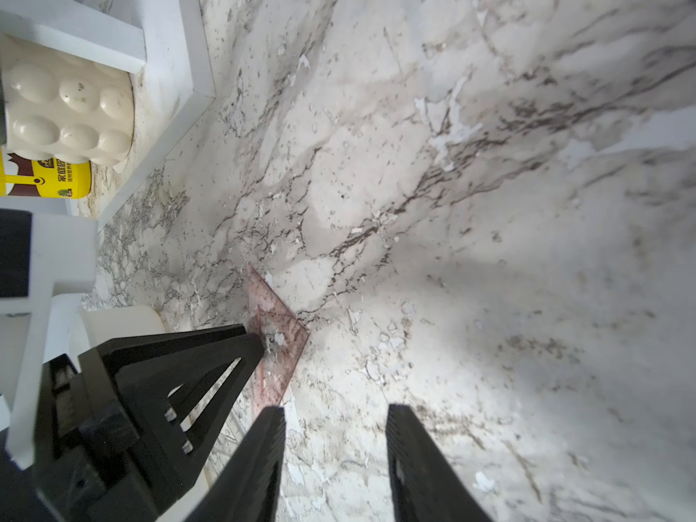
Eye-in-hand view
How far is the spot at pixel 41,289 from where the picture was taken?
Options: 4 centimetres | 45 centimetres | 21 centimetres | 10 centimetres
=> 10 centimetres
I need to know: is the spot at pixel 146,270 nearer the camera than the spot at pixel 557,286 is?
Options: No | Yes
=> No
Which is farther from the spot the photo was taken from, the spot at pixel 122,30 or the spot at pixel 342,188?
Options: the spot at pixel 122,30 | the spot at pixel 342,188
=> the spot at pixel 122,30
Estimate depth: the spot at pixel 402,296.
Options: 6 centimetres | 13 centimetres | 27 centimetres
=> 13 centimetres
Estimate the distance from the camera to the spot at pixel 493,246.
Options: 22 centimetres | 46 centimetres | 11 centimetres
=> 11 centimetres
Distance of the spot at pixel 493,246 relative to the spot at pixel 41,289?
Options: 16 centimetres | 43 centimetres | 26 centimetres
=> 16 centimetres
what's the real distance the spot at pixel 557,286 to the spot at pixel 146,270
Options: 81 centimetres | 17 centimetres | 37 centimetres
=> 37 centimetres
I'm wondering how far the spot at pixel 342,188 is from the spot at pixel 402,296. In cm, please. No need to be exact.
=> 6 centimetres
